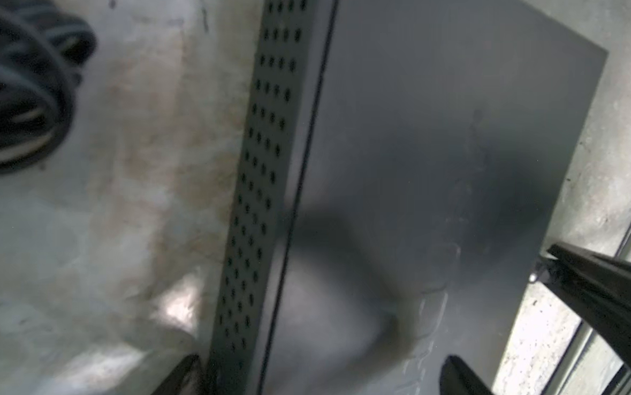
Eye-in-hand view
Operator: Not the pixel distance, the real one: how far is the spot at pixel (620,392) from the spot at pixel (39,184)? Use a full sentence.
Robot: Measured point to point, the spot at pixel (620,392) and the spot at pixel (39,184) are 0.466 metres apart.
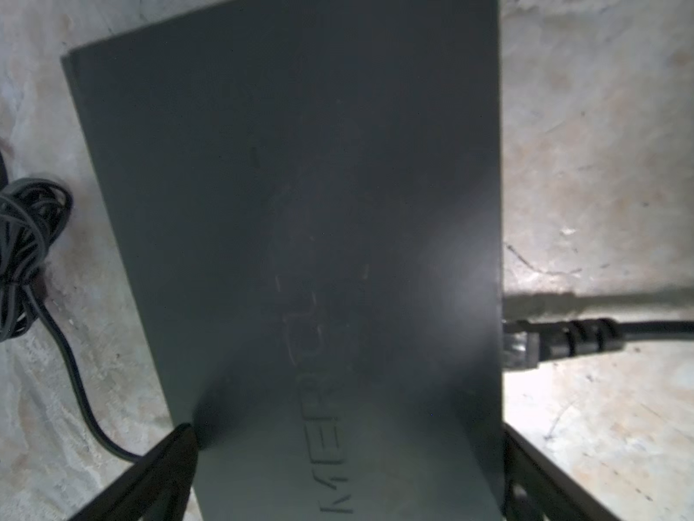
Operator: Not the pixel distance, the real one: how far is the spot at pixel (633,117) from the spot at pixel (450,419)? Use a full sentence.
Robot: Measured point to point, the spot at pixel (633,117) and the spot at pixel (450,419) are 0.088 metres apart.
